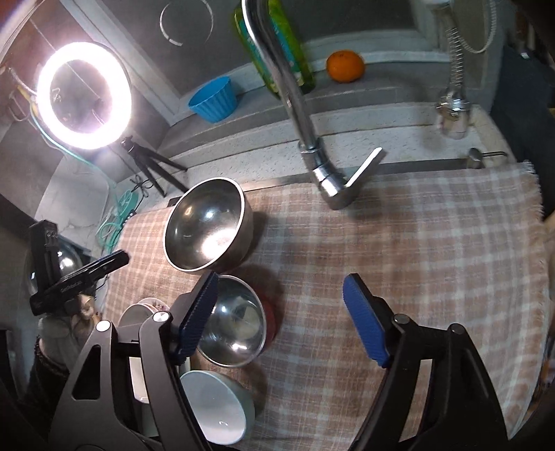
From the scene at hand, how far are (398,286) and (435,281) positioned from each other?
0.048 meters

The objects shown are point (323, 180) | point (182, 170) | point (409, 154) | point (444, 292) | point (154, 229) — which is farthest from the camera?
point (182, 170)

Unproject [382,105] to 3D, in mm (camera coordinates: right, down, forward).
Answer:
(190, -207, 317)

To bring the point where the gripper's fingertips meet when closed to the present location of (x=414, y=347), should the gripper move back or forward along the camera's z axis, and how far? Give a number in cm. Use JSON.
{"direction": "back", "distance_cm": 7.8}

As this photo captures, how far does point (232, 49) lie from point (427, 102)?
0.424 m

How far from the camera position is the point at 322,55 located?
1.128 feet

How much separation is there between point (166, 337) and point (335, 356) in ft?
0.692

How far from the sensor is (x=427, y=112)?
293 millimetres

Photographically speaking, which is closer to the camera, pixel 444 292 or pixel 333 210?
pixel 444 292

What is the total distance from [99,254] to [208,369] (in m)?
0.660

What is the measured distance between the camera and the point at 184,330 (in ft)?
0.226

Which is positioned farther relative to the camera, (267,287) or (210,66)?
(210,66)

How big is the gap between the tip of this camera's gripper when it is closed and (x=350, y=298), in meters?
0.047

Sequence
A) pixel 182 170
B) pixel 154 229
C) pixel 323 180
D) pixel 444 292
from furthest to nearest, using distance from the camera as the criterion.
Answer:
pixel 182 170
pixel 154 229
pixel 323 180
pixel 444 292

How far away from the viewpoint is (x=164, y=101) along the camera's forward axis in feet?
1.586

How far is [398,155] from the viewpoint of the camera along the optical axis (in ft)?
1.031

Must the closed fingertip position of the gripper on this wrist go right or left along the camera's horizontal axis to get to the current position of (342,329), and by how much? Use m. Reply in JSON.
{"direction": "right", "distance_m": 0.073}

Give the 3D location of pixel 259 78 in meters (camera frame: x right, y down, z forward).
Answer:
(-0.045, -0.327, 0.417)

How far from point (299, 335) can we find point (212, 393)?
0.149m

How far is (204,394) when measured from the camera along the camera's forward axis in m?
0.205

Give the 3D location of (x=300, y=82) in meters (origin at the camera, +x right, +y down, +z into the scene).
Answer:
(0.039, -0.244, 0.325)

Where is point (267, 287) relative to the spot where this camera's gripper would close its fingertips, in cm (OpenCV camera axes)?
(-1.5, 5.3, 14.4)

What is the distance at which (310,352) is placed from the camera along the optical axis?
0.710 ft

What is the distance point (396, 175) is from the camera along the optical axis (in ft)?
0.885

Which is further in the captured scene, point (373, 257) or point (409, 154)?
point (409, 154)

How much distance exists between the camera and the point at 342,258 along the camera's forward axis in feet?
0.831

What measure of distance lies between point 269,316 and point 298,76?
37.3 centimetres
